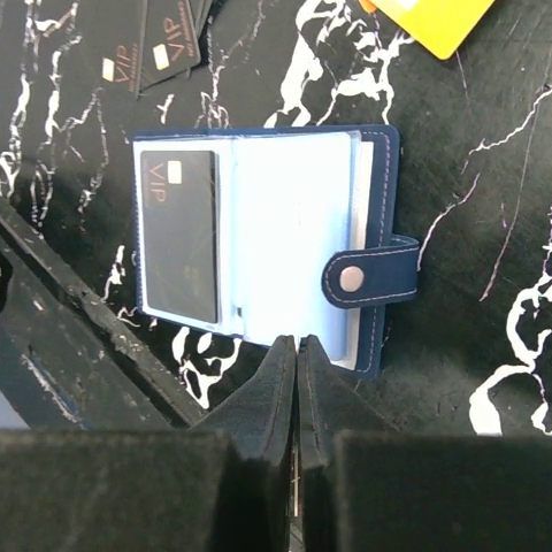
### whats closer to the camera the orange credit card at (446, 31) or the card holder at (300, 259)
orange credit card

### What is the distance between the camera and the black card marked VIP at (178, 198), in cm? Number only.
25.1

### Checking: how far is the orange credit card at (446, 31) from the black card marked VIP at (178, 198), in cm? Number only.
14.5

